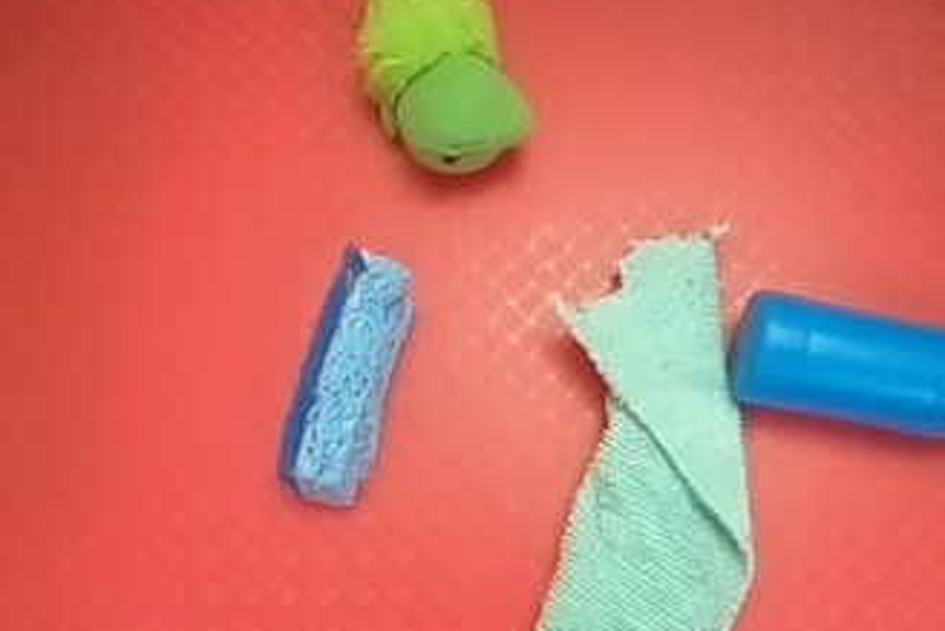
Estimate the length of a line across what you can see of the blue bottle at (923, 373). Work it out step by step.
Real size ≈ 3.4 cm
Edge pixels: (912, 437), (932, 326)
Apparent size = sqrt((932 - 912)^2 + (437 - 326)^2) = 113 px
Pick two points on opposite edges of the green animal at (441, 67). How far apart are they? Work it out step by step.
Real size ≈ 4.4 cm
Edge pixels: (369, 96), (495, 47)
Apparent size = sqrt((495 - 369)^2 + (96 - 47)^2) = 135 px
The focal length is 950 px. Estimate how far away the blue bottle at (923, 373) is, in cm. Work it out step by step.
Distance = focal length * real size / apparent size = 950 * 3.4 / 113 = 28.6 cm
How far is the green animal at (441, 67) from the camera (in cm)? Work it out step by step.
Distance = focal length * real size / apparent size = 950 * 4.4 / 135 = 31.0 cm
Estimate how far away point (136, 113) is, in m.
0.318
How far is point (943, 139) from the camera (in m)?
0.318
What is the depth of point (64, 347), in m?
0.310
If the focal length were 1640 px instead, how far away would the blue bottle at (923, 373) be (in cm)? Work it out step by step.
Distance = focal length * real size / apparent size = 1640 * 3.4 / 113 = 49.3 cm
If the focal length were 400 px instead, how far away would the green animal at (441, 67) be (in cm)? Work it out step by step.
Distance = focal length * real size / apparent size = 400 * 4.4 / 135 = 13.0 cm
